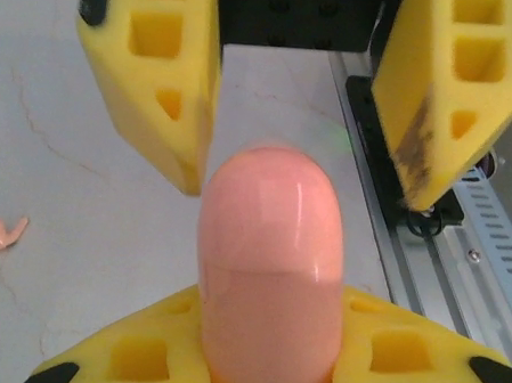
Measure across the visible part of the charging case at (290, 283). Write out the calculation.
Real size ≈ 2.0 cm
Endpoints: (201, 283), (342, 283)
Size in pixels = 342 − 201 = 141 px
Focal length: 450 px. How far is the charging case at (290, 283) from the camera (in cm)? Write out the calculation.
Depth = focal length × real size / size in pixels = 450 × 2.0 / 141 = 6.4 cm
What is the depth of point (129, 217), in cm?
33.7
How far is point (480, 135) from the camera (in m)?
0.087
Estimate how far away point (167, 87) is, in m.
0.087
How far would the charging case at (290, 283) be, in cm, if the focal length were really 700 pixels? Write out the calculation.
Depth = focal length × real size / size in pixels = 700 × 2.0 / 141 = 9.9 cm
